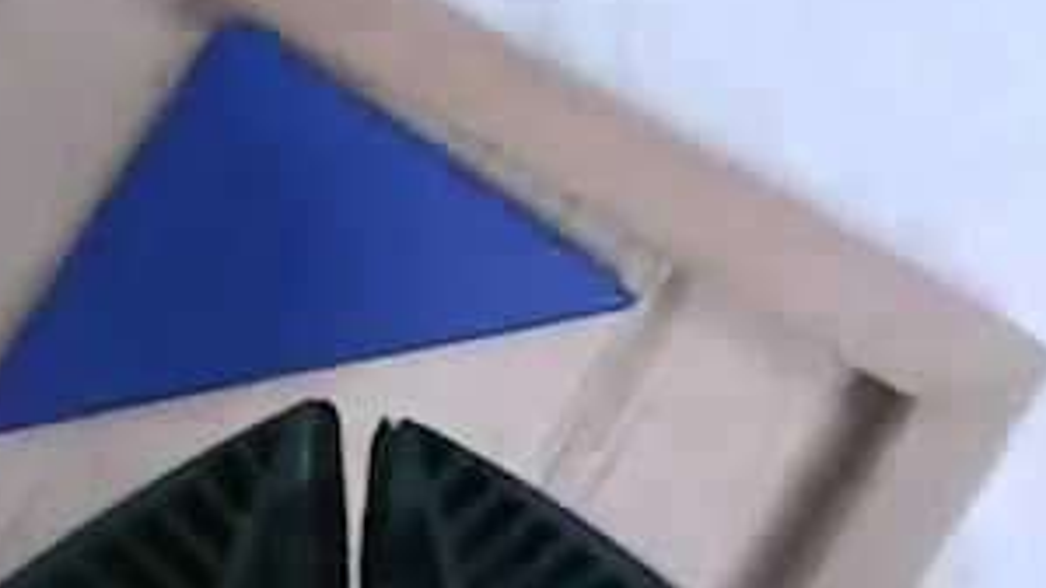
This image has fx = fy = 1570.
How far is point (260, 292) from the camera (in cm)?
15.6
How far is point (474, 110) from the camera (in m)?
0.154
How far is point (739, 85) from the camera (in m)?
0.154
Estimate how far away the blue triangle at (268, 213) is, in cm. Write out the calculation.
Actual size ≈ 3.5 cm
Opposite edges: (231, 21), (299, 372)
Size in pixels = √((299 − 231)² + (372 − 21)²) = 358 px
Depth = focal length × actual size / size in pixels = 1570 × 3.5 / 358 = 15.3 cm
